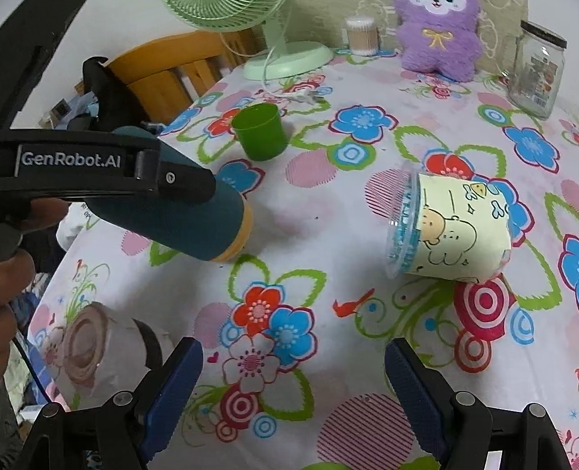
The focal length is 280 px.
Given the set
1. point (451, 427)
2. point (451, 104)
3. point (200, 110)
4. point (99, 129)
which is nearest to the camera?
point (451, 427)

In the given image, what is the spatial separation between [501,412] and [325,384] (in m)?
0.115

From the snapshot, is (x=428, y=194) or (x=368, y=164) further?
(x=368, y=164)

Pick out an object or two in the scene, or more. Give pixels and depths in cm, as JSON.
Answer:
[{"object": "teal cup", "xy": [186, 216], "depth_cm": 14.8}, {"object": "floral cloth", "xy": [340, 410], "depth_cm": 14.2}, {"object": "yellow cartoon sleeve", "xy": [448, 230], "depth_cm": 13.0}]

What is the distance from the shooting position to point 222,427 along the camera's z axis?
0.149m

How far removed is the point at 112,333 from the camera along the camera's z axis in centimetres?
13.3

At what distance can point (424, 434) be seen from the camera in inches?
2.46

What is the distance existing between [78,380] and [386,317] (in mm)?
205

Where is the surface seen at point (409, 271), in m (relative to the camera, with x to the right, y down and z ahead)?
(0.071, 0.020, 0.151)

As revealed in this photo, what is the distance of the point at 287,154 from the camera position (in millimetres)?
288

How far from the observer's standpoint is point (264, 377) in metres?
0.165

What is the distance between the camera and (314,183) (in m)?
0.252

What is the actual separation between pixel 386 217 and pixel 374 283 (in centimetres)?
5.9

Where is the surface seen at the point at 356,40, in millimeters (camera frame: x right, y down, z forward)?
(117, -362, 409)

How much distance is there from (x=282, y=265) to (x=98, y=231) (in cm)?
27.2

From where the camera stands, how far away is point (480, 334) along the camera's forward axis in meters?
0.143

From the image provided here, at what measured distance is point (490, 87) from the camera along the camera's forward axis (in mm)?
310

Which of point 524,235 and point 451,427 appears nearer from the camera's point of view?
point 451,427
